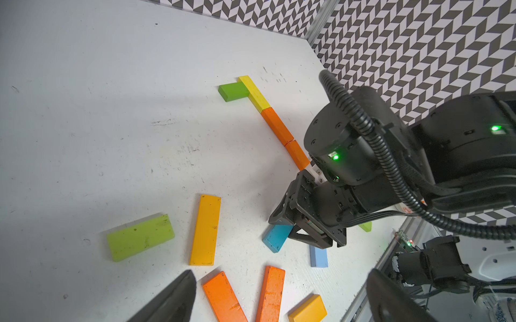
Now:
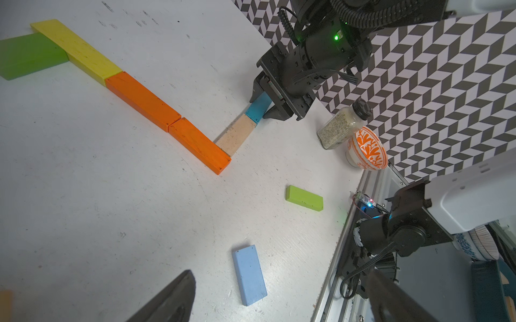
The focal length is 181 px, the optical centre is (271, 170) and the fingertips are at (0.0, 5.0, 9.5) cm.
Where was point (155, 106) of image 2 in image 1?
[283, 129]
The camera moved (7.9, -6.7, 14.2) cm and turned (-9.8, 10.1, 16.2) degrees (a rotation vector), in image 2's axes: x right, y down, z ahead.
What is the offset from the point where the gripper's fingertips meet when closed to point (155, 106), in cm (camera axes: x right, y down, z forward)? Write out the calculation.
Match in image 1: (283, 129)
Lens distortion: small
Without the rotation = (283, 129) rotated by (9.8, -10.1, -16.2) degrees = (234, 97)
Parallax in x = 234 - 155 = 79 px
Pixels from centre = 234 - 271 = -37 px
Depth = (focal length * move right - pixels from centre * move ahead) / parallax = (181 * 7.9 - (-37) * 14.2) / 79 = (1429.9 - (-525.4)) / 79 = 1955.3 / 79 = 24.8 cm
Right of the camera: about -16.0 cm
Down from the camera: about -8.3 cm
From the fingertips = (right, down, depth) - fingertips = (-16.0, -8.3, 24.8) - (0.0, 5.0, 9.5) = (-16.0, -13.3, 15.3) cm
Would the fingertips close on that exact spot? no
